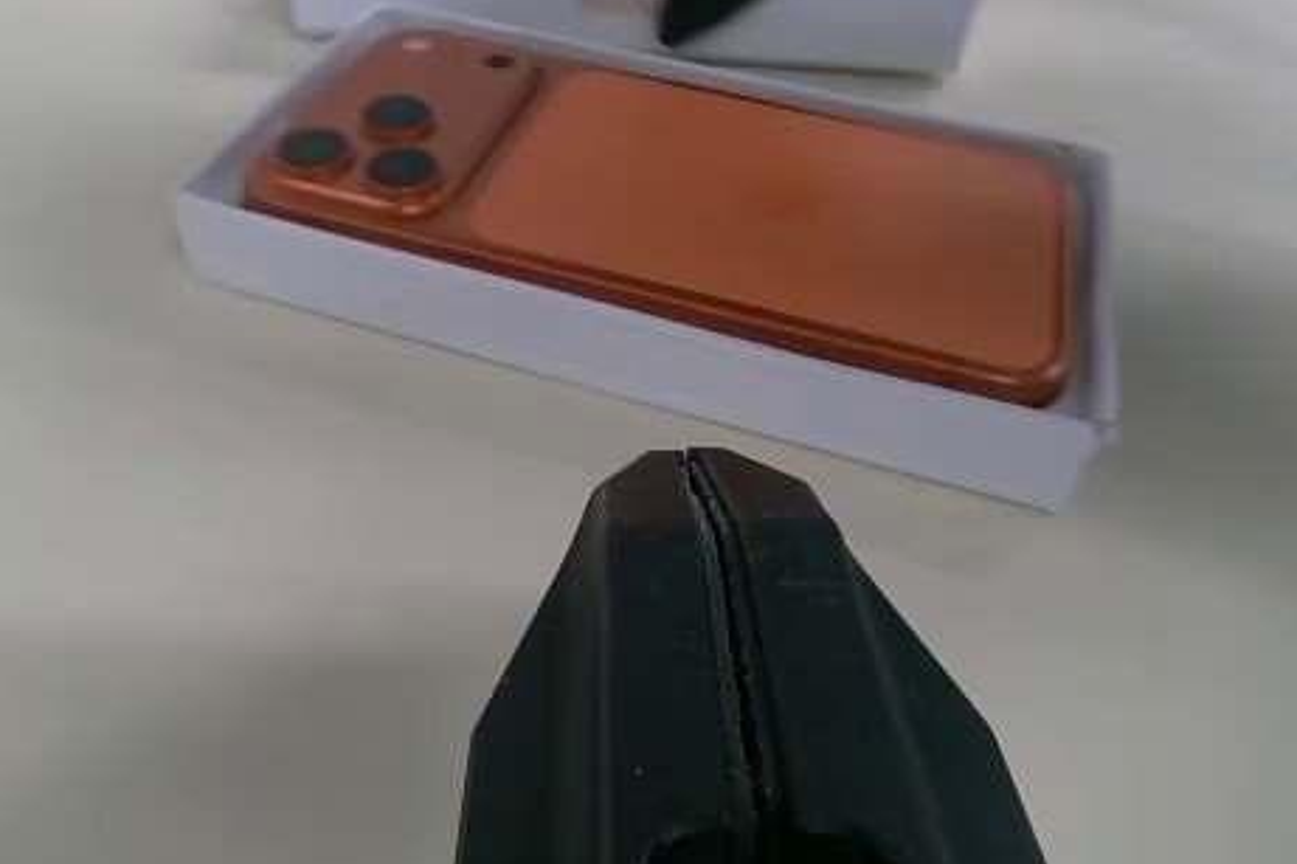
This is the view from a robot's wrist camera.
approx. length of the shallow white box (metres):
0.175
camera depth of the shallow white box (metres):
0.206
